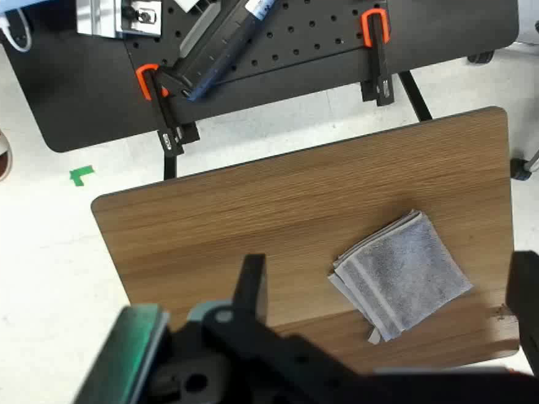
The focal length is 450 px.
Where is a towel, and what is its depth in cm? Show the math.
Position in the image: (396, 275)
Endpoints: (353, 305), (443, 246)
Apparent size = √((443 - 353)² + (305 - 246)²) = 108 px
Actual size ≈ 17.7 cm
Depth = focal length × actual size / apparent size = 450 × 17.7 / 108 = 73.8 cm
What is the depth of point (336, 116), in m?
1.39
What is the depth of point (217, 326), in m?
0.11
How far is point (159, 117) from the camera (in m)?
0.55
